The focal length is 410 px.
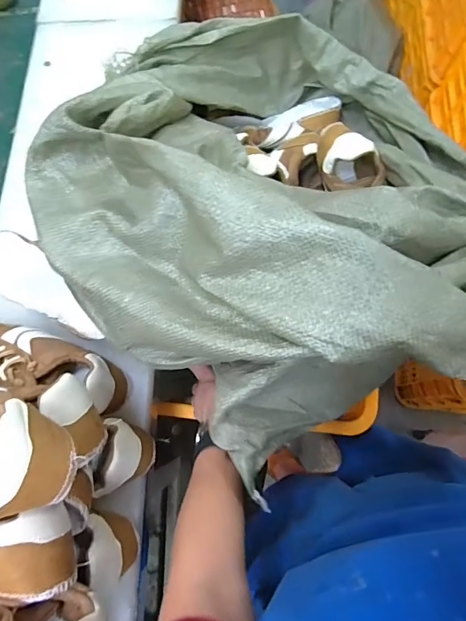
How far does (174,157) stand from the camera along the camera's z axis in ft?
1.06

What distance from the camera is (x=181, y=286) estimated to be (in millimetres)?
390

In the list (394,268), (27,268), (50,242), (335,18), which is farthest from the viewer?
(335,18)

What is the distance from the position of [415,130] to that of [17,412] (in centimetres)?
60.1

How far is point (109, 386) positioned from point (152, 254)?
0.18m

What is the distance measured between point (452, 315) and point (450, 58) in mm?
1089

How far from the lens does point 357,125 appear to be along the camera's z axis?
0.69 m

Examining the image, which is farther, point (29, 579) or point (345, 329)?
point (29, 579)

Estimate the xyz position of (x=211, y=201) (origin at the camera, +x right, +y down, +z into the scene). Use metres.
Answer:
(-0.016, -0.084, 0.309)

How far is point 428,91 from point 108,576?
1.34 meters

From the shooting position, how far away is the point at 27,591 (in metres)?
0.34

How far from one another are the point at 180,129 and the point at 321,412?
36.0 centimetres

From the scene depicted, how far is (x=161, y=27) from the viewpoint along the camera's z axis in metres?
0.68

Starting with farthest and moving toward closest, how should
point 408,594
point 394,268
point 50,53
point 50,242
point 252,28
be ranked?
point 50,53, point 252,28, point 50,242, point 394,268, point 408,594

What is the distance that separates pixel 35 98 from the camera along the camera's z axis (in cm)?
64.9

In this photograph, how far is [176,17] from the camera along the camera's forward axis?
0.68 meters

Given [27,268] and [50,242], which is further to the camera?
[27,268]

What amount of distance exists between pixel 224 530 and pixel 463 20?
1.24 m

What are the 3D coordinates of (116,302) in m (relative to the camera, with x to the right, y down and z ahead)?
(-0.107, -0.009, 0.381)

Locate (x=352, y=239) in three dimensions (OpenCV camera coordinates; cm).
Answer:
(8.4, -5.1, 28.7)

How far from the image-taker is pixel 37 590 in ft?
1.11

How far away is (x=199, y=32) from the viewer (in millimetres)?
565

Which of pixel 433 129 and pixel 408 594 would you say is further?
pixel 433 129
